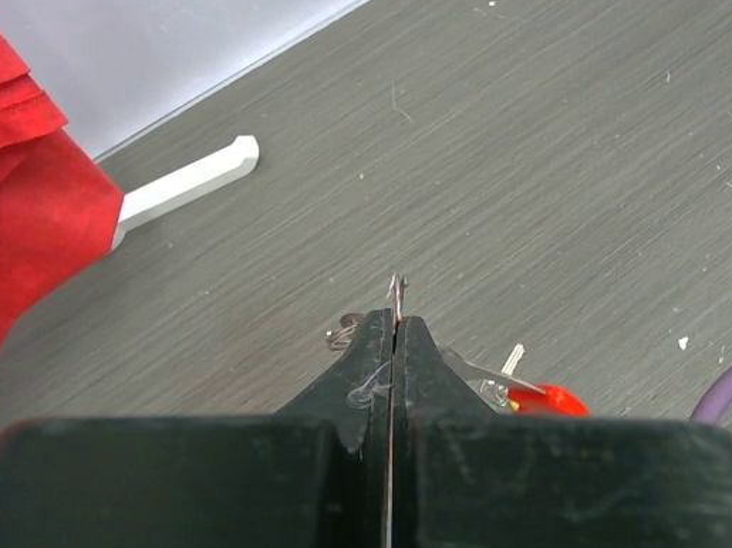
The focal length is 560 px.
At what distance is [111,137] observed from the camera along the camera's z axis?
64.0 cm

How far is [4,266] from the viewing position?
36.0cm

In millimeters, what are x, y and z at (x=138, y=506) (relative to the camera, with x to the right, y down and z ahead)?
(-13, 13, 33)

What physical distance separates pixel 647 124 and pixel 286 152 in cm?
35.6

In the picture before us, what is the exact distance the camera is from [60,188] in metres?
0.378

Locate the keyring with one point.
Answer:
(547, 401)

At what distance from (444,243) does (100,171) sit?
284 mm

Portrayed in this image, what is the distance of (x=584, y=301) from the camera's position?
45.0 cm

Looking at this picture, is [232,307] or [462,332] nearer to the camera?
[462,332]

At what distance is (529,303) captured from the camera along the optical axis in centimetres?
46.0

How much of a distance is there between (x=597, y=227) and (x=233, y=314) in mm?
334

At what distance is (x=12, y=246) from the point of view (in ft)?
1.168

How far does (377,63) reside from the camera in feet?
1.997

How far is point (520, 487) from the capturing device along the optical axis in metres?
0.032

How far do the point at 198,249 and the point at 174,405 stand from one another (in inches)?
5.99

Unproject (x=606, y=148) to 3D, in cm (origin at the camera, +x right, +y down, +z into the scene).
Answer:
(22.4, -11.7, 50.4)

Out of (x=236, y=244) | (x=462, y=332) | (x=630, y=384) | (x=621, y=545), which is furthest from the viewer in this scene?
(x=236, y=244)

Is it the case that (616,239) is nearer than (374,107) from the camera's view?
Yes
